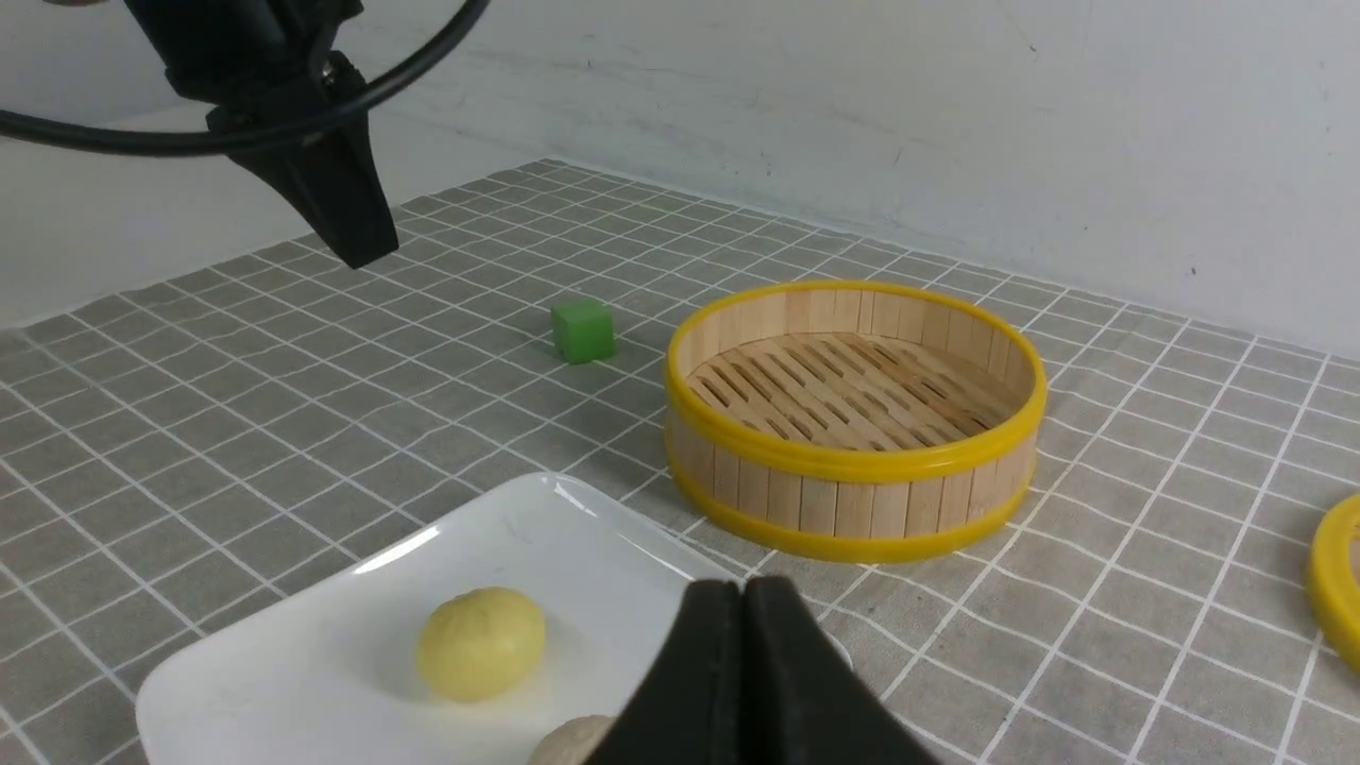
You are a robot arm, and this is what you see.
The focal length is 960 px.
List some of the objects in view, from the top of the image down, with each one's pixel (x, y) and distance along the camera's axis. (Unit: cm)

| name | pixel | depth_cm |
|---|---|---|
| green block | [582, 328] | 68.3 |
| round wooden basket | [845, 421] | 57.4 |
| yellow round object | [478, 645] | 41.3 |
| white tray | [324, 673] | 43.8 |

